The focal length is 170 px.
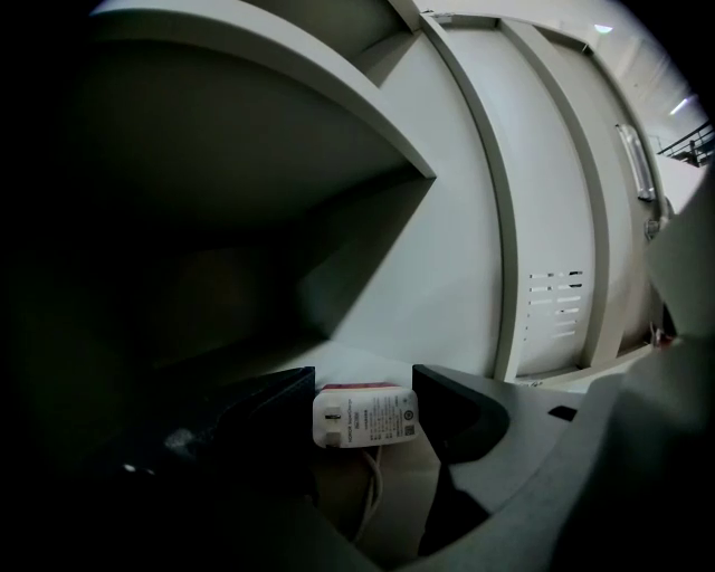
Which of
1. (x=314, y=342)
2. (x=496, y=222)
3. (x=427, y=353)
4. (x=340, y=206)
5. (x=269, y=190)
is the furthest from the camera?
(x=314, y=342)

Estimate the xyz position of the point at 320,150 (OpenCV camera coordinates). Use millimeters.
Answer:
(-25, -86, 89)

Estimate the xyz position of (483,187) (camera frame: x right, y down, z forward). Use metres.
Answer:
(0.099, -0.080, 0.107)

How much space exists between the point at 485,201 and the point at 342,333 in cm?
22.8

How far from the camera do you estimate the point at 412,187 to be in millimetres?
143

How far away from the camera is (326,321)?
0.259 meters

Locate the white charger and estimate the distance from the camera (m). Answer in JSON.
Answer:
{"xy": [365, 416], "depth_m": 0.071}

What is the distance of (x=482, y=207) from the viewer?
11.1 cm

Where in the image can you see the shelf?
[279, 105]

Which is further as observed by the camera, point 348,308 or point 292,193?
point 348,308

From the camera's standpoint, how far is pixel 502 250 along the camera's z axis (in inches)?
4.19

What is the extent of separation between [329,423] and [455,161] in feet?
0.677

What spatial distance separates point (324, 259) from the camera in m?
0.238

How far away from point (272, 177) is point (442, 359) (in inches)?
8.81

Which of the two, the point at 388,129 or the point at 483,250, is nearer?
the point at 388,129

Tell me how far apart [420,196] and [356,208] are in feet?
0.250

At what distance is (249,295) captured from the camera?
304 millimetres

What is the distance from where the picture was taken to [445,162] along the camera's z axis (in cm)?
12.0

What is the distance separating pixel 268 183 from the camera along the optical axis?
118 mm
